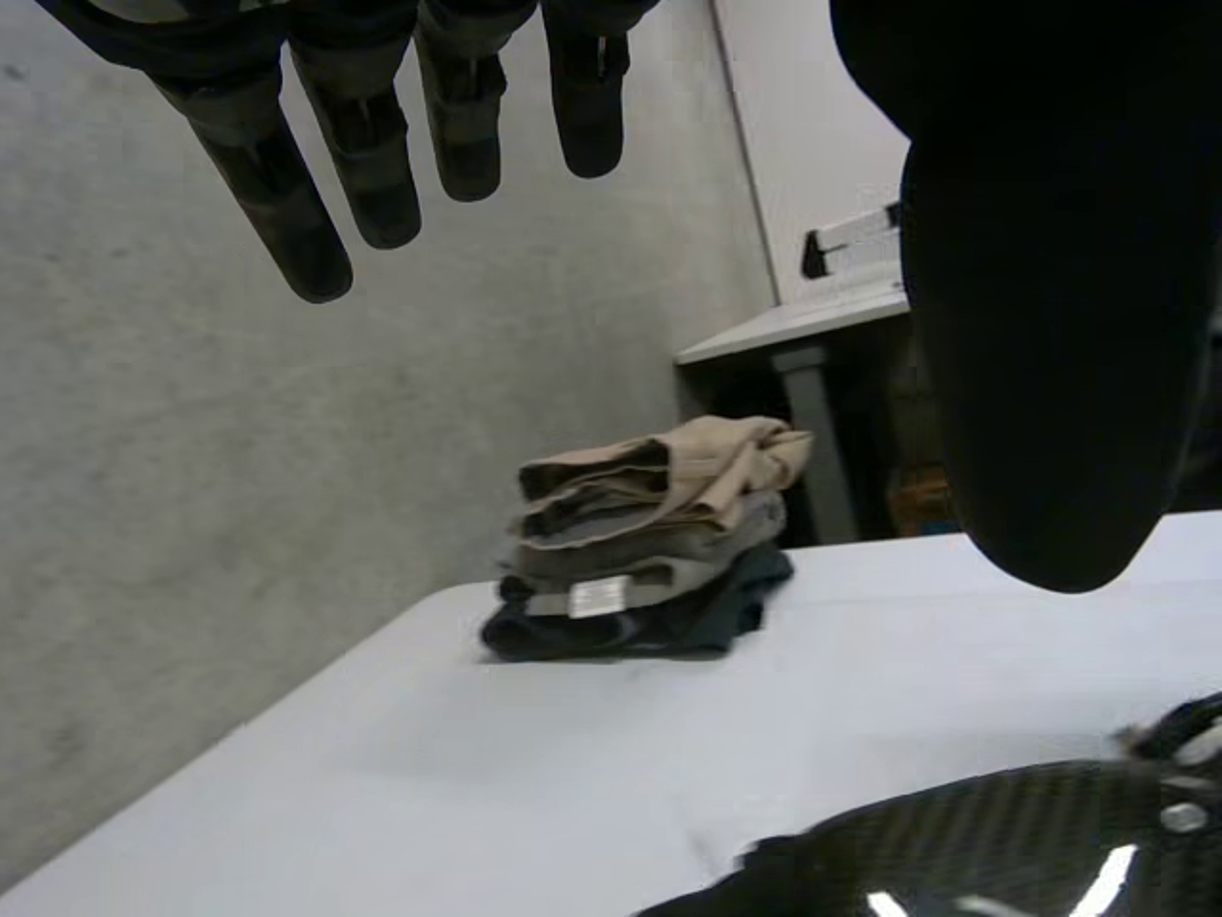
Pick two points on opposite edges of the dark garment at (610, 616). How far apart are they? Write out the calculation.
Physical size ≈ 24.7 cm
Edges: (481, 633), (765, 596)
Apparent size = √((765 - 481)² + (633 - 596)²) = 286 px
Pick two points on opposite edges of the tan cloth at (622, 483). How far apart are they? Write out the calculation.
Physical size ≈ 26.0 cm
Edges: (523, 495), (804, 463)
Apparent size = √((804 - 523)² + (495 - 463)²) = 283 px
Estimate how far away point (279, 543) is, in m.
0.773
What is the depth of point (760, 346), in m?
1.876
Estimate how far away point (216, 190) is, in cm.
76.4
